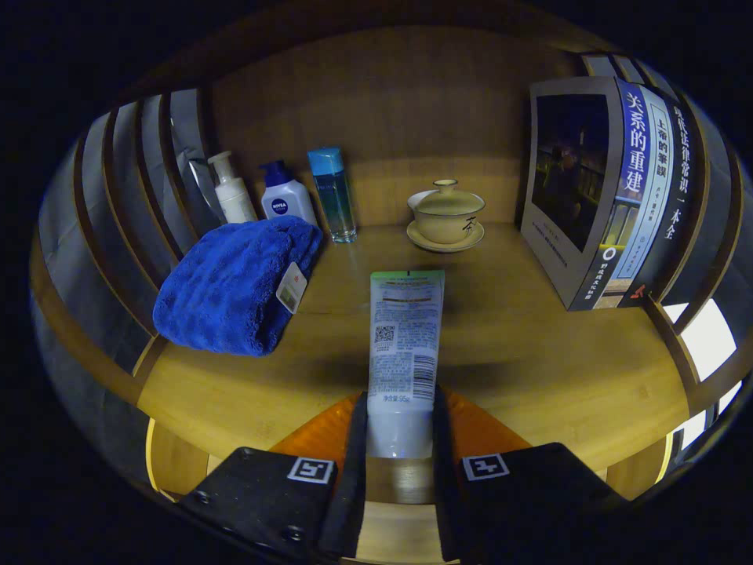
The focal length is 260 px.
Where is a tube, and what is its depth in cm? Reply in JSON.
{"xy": [403, 354], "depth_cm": 12.3}
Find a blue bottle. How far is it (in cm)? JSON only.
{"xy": [326, 158], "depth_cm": 25.5}
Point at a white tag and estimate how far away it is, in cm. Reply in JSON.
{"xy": [295, 283], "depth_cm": 24.3}
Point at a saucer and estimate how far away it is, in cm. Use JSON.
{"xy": [445, 248], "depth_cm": 28.7}
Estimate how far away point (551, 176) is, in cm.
20.1
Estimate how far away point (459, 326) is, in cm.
20.6
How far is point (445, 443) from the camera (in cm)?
8.0
